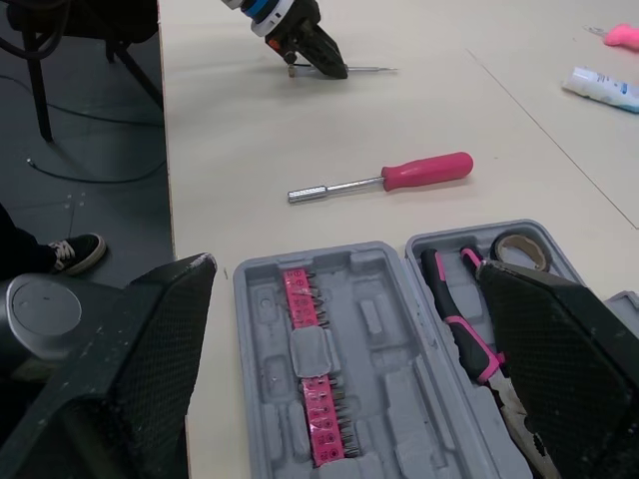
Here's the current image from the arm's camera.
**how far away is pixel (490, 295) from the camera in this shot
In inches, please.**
3.8 in.

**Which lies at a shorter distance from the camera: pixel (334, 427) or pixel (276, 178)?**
Pixel (334, 427).

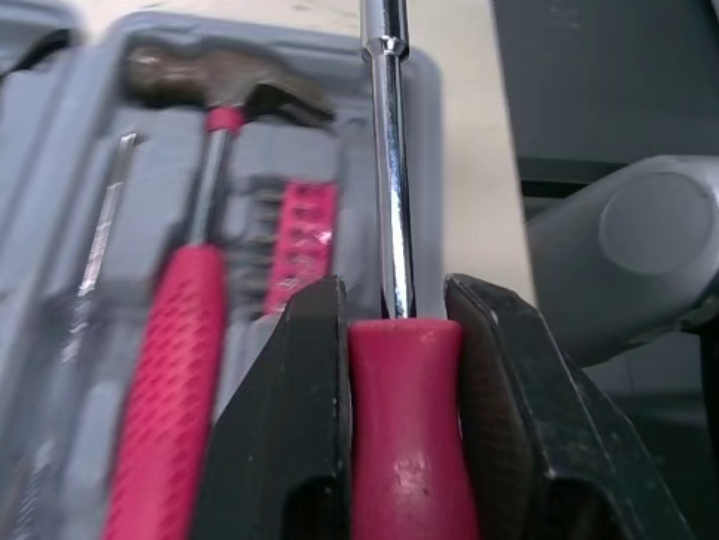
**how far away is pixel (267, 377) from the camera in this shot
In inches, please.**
2.9 in.

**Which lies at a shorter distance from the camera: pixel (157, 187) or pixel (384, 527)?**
Pixel (384, 527).

